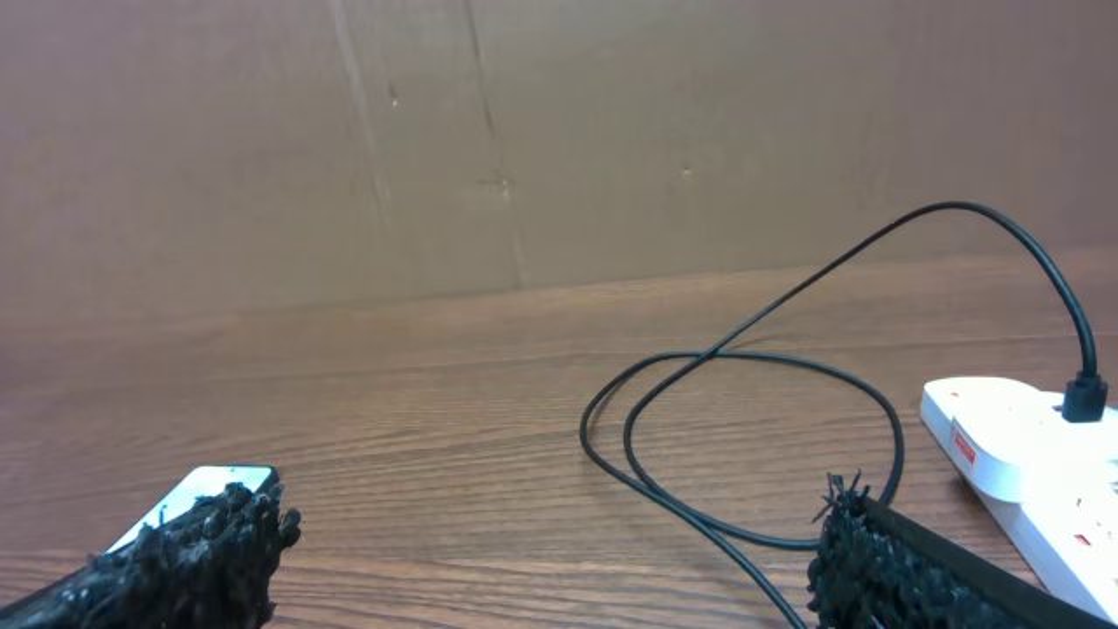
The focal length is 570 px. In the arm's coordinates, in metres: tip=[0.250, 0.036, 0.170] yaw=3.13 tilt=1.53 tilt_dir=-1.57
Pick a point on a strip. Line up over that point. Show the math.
Strip: at (1033, 458)
Where the gripper would land: below the picture
Offset right in the picture ~ 0.198 m
Offset up in the picture ~ 0.131 m
Picture right, in the arm's axes = (cos(yaw), sin(yaw)) = (cos(3.13), sin(3.13)) = (-1.000, 0.012)
Picture up, in the arm's axes = (-sin(yaw), cos(yaw)) = (-0.012, -1.000)
Move = offset right * picture right + offset up * picture up = 0.198 * (-1.000, 0.012) + 0.131 * (-0.012, -1.000) = (-0.200, -0.129) m
New position = tip + move = (0.250, 0.036) + (-0.200, -0.129) = (0.050, -0.093) m
Distance to move = sqrt((-0.200)**2 + (-0.129)**2) = 0.238 m
Lined up to begin with (within 0.02 m)? 0.238 >= 0.02, so no
